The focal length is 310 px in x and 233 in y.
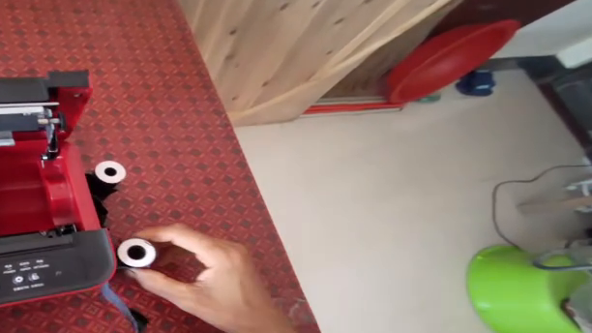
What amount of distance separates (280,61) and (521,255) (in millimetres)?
1833

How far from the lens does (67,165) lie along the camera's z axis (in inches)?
7.97

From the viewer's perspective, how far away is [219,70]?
3.396ft

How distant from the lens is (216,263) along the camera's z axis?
231 mm

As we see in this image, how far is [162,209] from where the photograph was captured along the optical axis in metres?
0.33

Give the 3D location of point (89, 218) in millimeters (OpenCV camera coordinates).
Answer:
(-127, 40, 192)

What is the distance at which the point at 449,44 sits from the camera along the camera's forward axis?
2.03 m

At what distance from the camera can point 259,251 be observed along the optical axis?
1.273 ft

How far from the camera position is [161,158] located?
0.36 metres

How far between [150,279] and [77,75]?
7.50 inches

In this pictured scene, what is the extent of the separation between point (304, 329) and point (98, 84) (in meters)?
0.45

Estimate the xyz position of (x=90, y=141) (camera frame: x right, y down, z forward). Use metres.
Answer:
(-0.195, -0.052, 0.312)

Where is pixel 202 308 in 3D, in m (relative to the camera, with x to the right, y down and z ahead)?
(-0.049, 0.133, 0.218)

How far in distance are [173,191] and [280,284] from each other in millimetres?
186

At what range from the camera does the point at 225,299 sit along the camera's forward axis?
0.23m

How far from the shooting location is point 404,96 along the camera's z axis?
2202 mm
